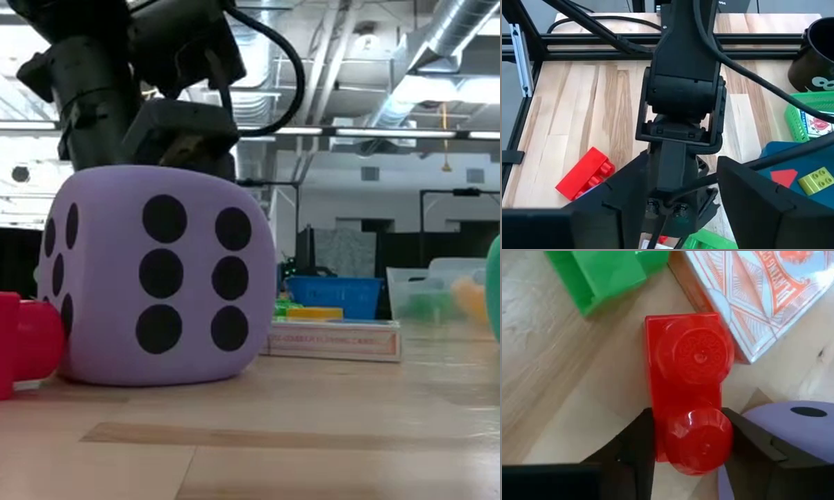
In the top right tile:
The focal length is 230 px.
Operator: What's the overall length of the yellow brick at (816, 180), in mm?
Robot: Maybe 59 millimeters.
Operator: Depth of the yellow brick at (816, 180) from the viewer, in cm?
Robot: Around 40.6 centimeters.
